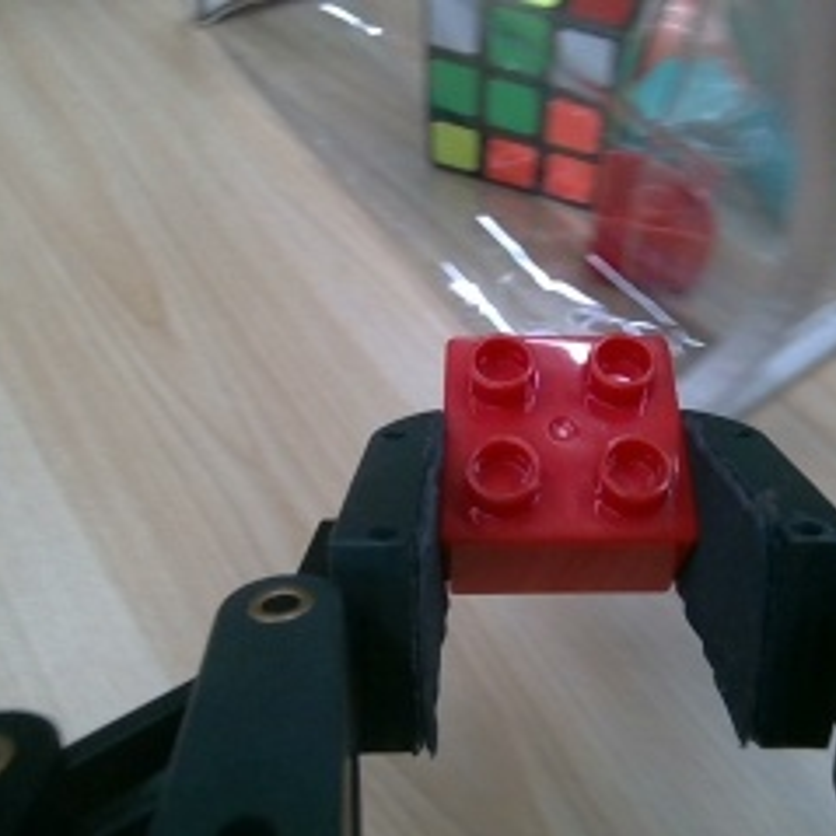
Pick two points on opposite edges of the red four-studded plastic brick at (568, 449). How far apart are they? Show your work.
Actual size ≈ 3.4 cm
Endpoints: (568, 341), (568, 589)
Apparent size = 589 − 341 = 248 px
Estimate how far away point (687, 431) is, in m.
0.094
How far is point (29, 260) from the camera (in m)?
0.210
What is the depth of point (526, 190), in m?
0.234
